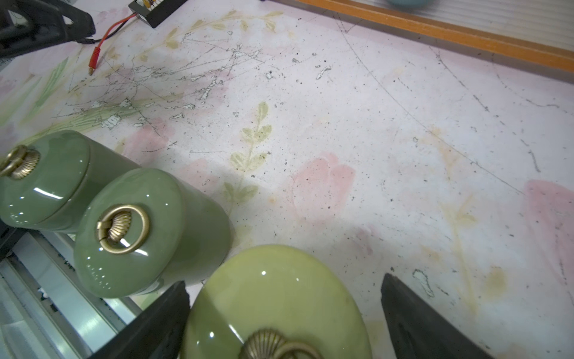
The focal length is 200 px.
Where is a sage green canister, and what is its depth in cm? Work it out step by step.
Location: (154, 234)
Endpoints: (137, 169), (160, 288)
Size in the image = √((160 − 137)² + (288 − 169)²) = 121 px
Physical size ≈ 7.3 cm
Distance = focal length × physical size / size in the image = 200 × 7.3 / 121 = 12.1 cm
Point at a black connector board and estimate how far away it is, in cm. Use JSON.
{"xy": [154, 14], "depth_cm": 33.2}
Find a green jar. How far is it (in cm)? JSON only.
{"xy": [54, 173], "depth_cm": 14.7}
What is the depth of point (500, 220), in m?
0.15
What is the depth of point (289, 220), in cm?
18.4
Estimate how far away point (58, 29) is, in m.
0.13
